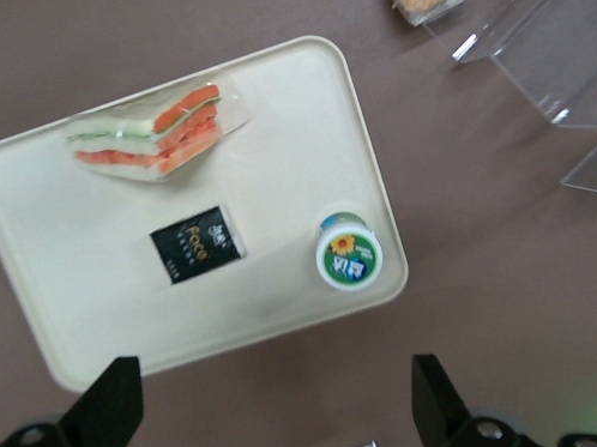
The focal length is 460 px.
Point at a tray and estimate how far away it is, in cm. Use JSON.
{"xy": [68, 227], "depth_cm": 45.8}
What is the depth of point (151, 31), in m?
0.431
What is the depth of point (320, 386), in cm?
48.1
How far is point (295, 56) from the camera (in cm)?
43.1
